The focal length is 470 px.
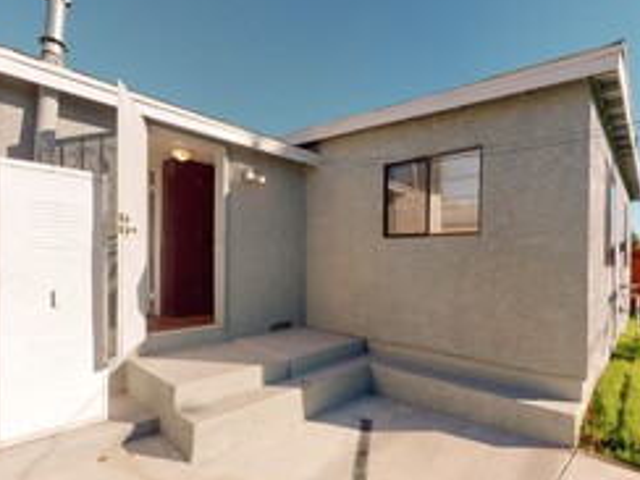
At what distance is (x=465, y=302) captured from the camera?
16.6ft

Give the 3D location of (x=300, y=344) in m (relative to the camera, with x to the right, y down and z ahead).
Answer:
(-0.16, 1.27, 5.53)

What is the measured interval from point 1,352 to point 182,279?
3.46m

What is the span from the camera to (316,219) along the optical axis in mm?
6706

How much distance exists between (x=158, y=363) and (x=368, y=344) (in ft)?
8.10

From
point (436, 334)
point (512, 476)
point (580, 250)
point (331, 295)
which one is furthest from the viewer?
point (331, 295)

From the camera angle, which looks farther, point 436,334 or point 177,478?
point 436,334

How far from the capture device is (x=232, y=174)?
5.88 metres

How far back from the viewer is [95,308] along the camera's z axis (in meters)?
4.22

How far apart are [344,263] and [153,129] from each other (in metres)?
2.74

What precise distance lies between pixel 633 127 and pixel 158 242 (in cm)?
662

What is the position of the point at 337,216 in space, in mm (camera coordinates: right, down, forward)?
(322, -276, 6435)

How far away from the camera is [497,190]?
4920mm

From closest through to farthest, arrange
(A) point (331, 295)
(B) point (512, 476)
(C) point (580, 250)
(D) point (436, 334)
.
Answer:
(B) point (512, 476) < (C) point (580, 250) < (D) point (436, 334) < (A) point (331, 295)

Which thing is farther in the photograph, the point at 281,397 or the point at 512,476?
the point at 281,397

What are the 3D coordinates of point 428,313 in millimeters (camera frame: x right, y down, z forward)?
(1334, 885, 5331)

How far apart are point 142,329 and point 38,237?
57.9 inches

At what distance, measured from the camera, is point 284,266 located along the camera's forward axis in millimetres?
6476

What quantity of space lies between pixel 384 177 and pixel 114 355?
3583 millimetres

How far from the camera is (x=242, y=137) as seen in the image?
586 centimetres

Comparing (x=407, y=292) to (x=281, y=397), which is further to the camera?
(x=407, y=292)

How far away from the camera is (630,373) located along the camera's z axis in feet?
18.5

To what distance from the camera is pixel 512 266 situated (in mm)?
4737
